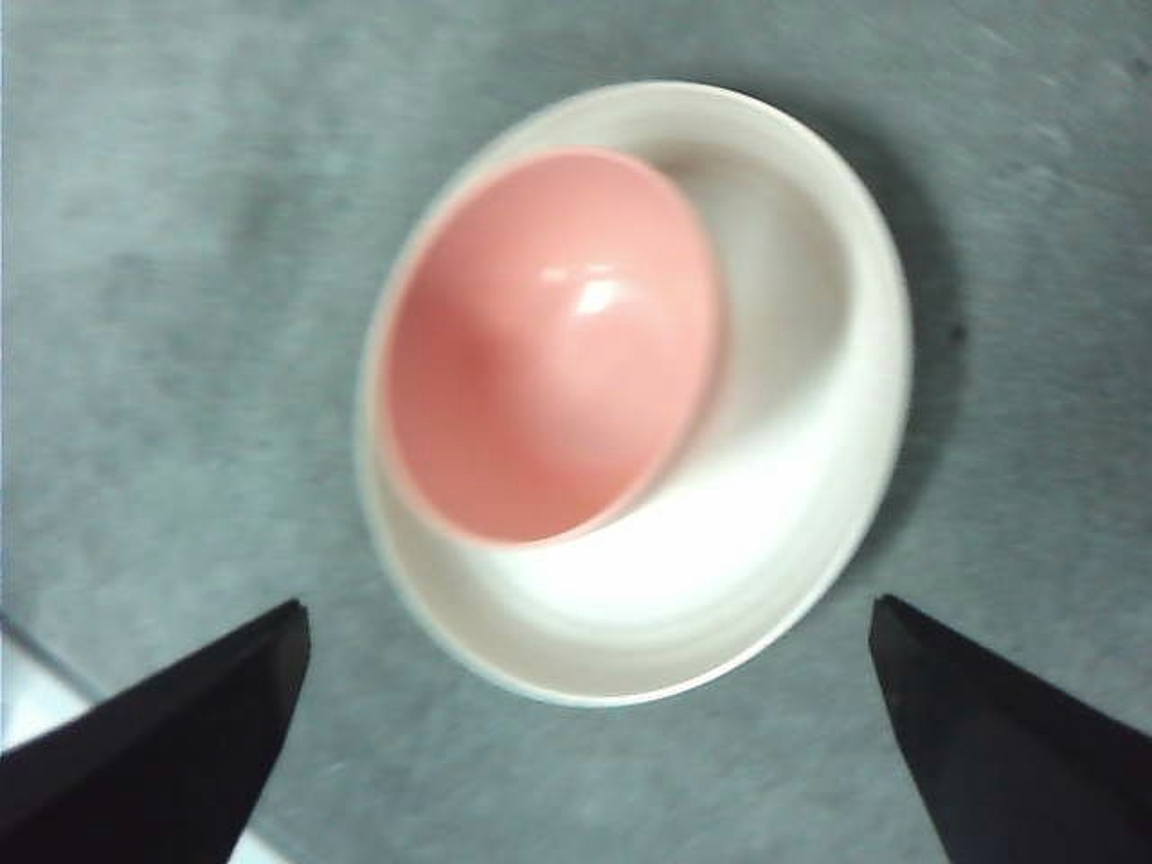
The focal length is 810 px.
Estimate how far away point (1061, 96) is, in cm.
22.8
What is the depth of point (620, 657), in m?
0.260
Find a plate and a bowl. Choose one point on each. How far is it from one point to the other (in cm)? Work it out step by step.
Plate: at (819, 414), depth ≈ 24.7 cm
Bowl: at (549, 344), depth ≈ 29.6 cm
Gap across the image ≈ 8.9 cm
Depth gap = 29.6 − 24.7 = 4.9 cm
Straight-line distance = √(gap across the image² + depth gap²) = √(8.9² + 4.9²) = 10.2 cm
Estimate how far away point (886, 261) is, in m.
0.224
